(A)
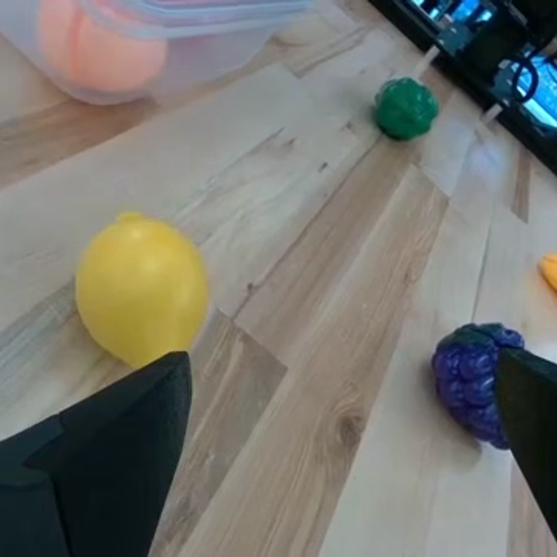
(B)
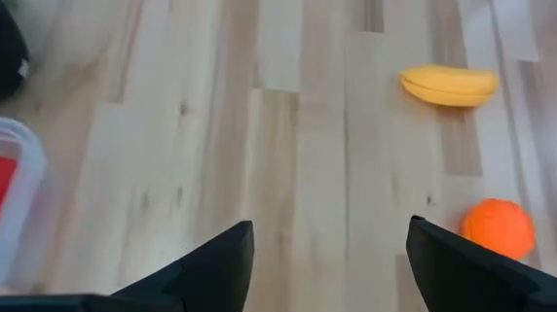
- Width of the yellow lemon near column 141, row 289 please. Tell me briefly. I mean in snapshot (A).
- Something like 1.8 inches.
